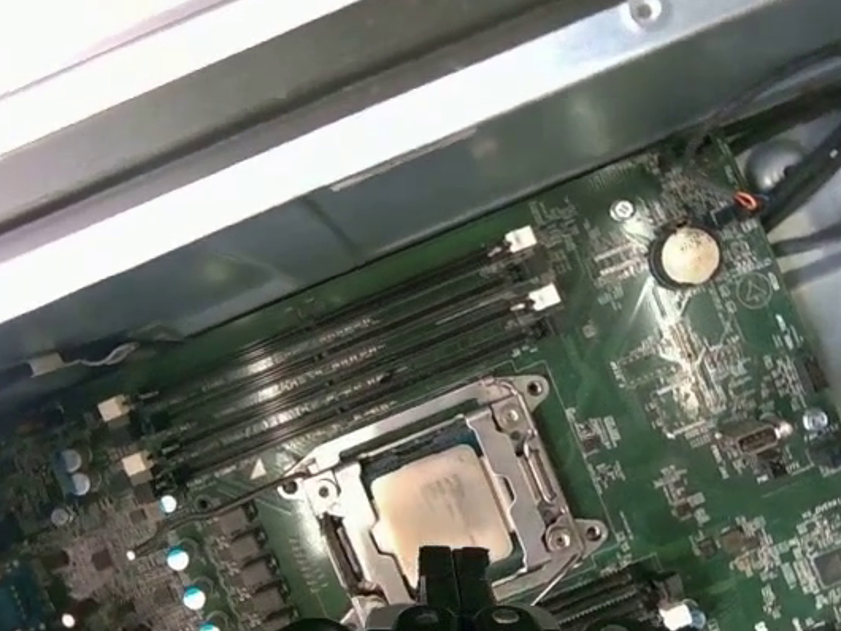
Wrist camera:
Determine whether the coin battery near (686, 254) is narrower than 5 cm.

Yes

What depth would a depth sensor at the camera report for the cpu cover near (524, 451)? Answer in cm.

21.8 cm

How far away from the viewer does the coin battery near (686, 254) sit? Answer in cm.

21.6 cm

